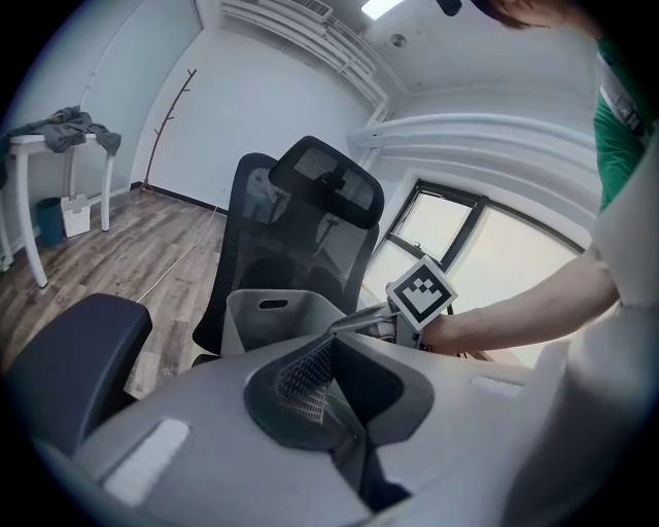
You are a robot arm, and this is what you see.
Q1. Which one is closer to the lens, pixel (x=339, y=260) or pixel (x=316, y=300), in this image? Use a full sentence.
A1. Of pixel (x=339, y=260) and pixel (x=316, y=300), the shallower in depth is pixel (x=316, y=300).

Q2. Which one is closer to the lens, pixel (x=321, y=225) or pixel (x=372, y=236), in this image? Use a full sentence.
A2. Of pixel (x=321, y=225) and pixel (x=372, y=236), the shallower in depth is pixel (x=321, y=225).

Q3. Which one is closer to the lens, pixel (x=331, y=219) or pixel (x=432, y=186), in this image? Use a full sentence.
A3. Of pixel (x=331, y=219) and pixel (x=432, y=186), the shallower in depth is pixel (x=331, y=219).

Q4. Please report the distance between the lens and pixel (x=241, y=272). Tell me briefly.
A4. The image puts pixel (x=241, y=272) at a depth of 345 millimeters.

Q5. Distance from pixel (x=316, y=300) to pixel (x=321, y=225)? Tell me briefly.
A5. From pixel (x=321, y=225) to pixel (x=316, y=300) it is 217 millimeters.

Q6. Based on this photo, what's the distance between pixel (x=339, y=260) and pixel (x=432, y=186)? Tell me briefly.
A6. Between pixel (x=339, y=260) and pixel (x=432, y=186), the distance is 1907 millimeters.

